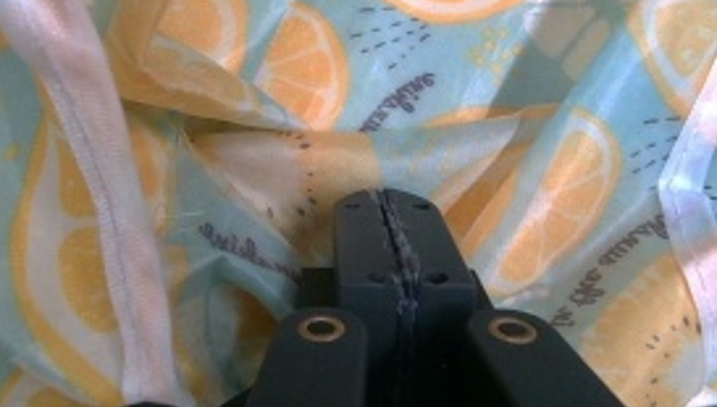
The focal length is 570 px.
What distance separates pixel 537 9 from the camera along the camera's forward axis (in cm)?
12.5

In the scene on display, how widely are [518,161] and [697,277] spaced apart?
0.127 feet

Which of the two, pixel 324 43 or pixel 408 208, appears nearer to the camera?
pixel 408 208

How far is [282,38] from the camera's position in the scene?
0.118 meters

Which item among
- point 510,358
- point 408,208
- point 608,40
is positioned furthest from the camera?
point 608,40

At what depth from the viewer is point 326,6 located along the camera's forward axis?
120 mm

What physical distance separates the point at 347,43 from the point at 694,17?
66mm

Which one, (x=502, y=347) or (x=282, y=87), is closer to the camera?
(x=502, y=347)

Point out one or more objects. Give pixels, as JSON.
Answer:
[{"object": "white ribbon drawstring", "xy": [82, 135]}]

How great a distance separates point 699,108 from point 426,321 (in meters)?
0.072

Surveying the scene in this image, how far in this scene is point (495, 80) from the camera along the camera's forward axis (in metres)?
0.123

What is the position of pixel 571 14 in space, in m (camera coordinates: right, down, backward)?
(0.045, -0.040, -0.122)

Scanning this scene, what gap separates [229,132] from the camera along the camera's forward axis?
0.093 m

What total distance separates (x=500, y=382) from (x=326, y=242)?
4.2cm

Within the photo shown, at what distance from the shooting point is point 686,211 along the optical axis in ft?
0.359

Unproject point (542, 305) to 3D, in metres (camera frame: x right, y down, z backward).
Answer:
(0.034, 0.019, -0.107)

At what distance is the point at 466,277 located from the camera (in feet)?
0.254

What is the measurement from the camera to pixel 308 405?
2.28 inches
